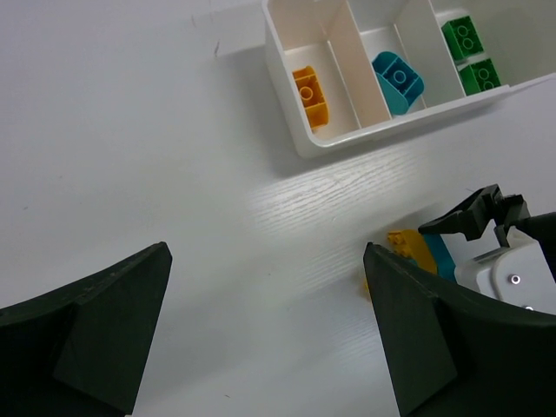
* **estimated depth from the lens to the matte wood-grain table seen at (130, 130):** 34.3 cm
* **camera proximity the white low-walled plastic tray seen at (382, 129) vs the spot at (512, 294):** the spot at (512, 294)
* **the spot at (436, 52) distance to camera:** 34.9 cm
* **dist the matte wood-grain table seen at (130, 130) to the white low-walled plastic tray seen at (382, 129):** 24.5 cm
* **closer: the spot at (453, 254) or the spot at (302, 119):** the spot at (302, 119)
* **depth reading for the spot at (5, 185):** 32.0 cm
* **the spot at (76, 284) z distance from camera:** 9.7 cm
